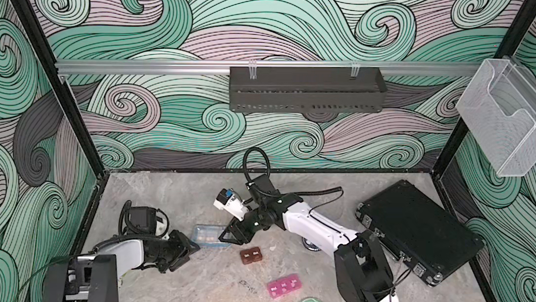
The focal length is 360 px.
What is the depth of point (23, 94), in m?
0.88
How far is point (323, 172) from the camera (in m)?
1.26
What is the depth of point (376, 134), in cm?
117.3
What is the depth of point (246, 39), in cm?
92.3
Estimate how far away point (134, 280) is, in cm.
97.5
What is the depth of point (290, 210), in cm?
79.5
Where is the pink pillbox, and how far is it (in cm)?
(277, 288), 94.0 cm
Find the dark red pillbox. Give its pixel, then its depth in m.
(250, 255), 0.993 m
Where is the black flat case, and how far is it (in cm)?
(431, 242), 99.7 cm
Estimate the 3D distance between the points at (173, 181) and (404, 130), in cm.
79.0
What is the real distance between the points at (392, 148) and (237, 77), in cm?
59.9
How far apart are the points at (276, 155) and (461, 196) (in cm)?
61.7
